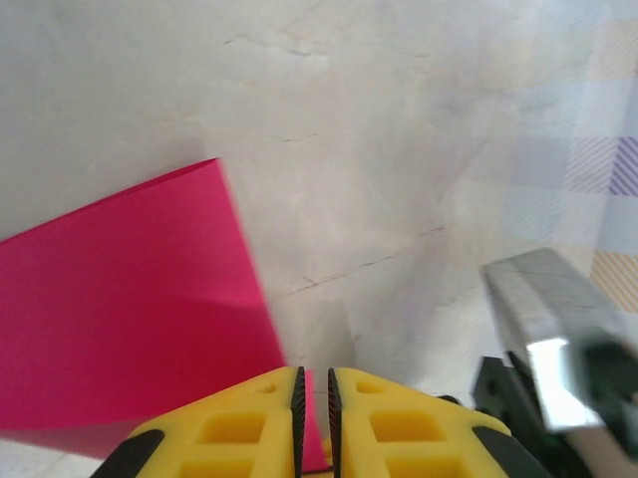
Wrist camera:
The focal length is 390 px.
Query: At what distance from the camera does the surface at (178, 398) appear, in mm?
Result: around 108 millimetres
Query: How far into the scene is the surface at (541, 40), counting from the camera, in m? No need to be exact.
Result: around 0.27 metres
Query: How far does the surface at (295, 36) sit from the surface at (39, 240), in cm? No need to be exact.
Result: around 9 centimetres
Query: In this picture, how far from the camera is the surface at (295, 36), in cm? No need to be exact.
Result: around 12 centimetres
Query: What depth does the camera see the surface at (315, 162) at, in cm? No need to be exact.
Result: around 14 centimetres
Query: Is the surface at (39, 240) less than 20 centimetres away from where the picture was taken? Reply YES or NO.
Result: YES
